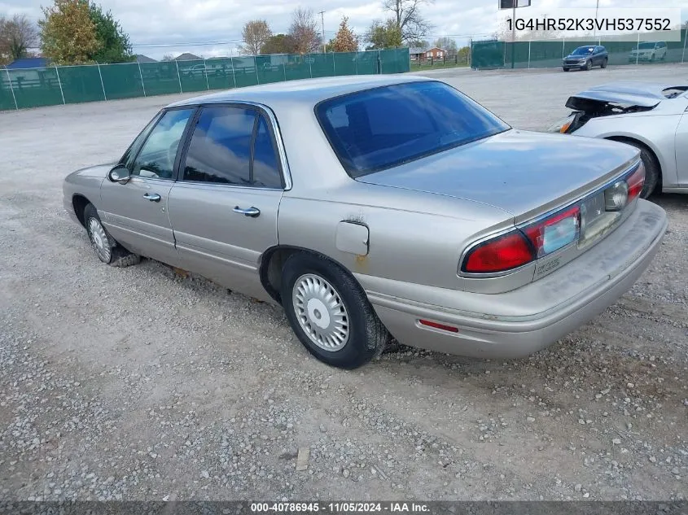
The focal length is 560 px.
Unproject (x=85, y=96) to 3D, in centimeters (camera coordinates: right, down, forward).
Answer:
(-1495, -931, 3231)

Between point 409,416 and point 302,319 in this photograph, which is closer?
point 409,416

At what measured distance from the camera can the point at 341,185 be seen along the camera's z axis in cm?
289

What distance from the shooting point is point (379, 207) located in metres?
2.67

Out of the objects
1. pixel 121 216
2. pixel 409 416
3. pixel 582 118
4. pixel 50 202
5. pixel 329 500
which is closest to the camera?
pixel 329 500

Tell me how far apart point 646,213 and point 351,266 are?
6.12 feet

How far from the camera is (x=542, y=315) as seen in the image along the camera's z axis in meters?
2.43

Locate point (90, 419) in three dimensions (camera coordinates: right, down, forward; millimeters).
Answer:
(-1381, 884, 3053)

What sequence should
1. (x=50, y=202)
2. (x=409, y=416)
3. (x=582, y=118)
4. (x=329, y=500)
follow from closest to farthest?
(x=329, y=500) < (x=409, y=416) < (x=582, y=118) < (x=50, y=202)

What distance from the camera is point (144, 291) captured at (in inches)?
187

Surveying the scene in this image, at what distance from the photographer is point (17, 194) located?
9.04 meters

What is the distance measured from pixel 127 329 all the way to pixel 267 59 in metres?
37.3

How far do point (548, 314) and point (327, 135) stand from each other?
4.90 feet

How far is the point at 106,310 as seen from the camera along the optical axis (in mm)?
4445

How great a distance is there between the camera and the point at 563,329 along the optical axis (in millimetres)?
2525

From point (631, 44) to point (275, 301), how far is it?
45.3 metres

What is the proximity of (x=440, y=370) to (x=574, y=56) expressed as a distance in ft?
121

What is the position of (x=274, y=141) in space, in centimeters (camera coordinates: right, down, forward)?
(-40, -67, 323)

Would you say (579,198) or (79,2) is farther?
(79,2)

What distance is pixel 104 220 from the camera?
494cm

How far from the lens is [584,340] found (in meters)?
3.36

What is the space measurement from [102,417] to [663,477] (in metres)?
2.75
